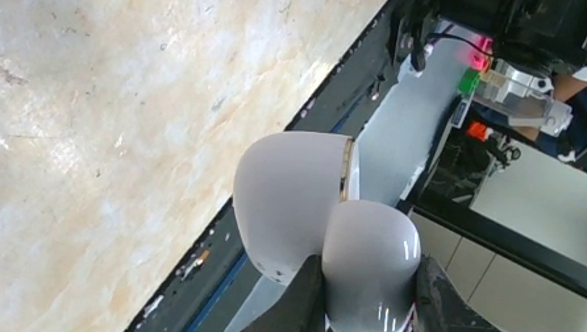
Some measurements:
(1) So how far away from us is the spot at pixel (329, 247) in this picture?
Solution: It's 125 millimetres away.
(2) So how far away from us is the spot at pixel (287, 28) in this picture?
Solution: It's 306 millimetres away.
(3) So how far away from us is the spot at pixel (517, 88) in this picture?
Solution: It's 1142 millimetres away.
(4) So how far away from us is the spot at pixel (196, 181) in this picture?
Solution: It's 295 millimetres away.
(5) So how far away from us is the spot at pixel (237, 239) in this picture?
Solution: It's 379 millimetres away.
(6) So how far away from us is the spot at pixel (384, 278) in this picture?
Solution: It's 122 millimetres away.
